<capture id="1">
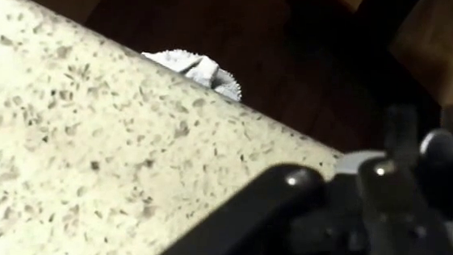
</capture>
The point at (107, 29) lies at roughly 115.3 centimeters from the camera.
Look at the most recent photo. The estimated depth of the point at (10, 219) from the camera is 22.1 centimeters.
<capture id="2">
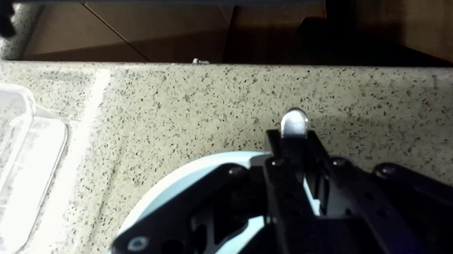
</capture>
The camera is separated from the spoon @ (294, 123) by 15.5 centimeters.
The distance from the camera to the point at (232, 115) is 29.5 centimeters.
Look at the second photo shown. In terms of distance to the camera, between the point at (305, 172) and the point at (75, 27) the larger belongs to the point at (75, 27).
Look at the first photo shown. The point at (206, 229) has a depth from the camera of 10.9 centimeters.
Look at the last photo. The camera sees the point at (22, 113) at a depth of 40.1 centimeters.
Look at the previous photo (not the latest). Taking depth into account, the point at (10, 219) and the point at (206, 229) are 13.2 centimeters apart.
